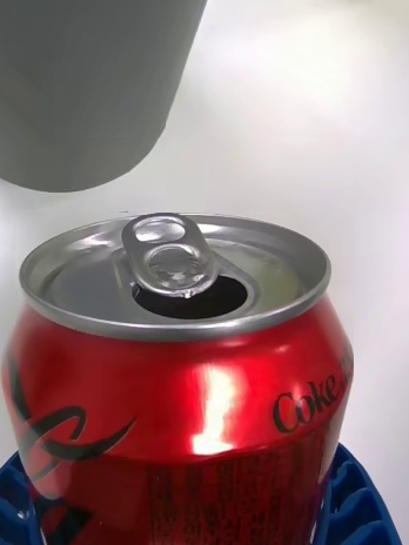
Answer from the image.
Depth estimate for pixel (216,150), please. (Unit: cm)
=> Close to 33.5 cm.
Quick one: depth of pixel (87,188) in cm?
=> About 31.2 cm from the camera.
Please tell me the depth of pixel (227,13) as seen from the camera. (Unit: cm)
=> Maybe 36.3 cm.
